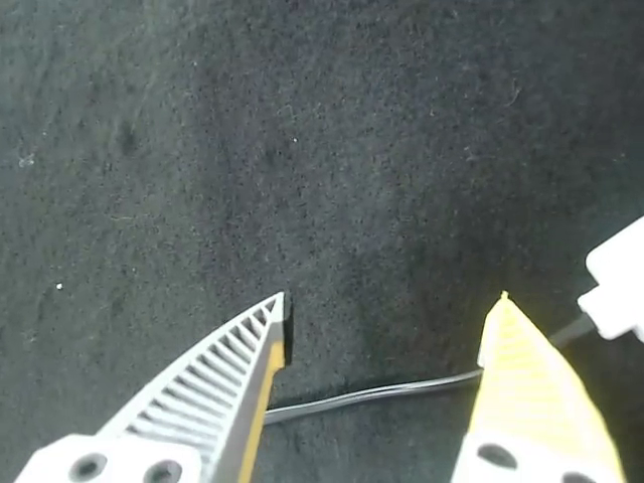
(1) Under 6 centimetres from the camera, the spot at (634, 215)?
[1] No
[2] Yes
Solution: 1
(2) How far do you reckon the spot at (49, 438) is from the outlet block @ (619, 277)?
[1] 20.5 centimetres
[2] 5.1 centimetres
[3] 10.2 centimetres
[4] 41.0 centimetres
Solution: 1
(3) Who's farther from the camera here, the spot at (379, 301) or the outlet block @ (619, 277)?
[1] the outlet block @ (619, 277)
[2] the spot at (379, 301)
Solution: 2
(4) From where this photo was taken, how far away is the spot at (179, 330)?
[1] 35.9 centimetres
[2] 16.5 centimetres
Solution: 2
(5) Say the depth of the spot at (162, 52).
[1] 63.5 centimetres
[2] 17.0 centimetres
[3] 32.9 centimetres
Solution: 2
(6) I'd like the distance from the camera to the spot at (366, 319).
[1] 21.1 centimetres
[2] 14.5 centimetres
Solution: 2
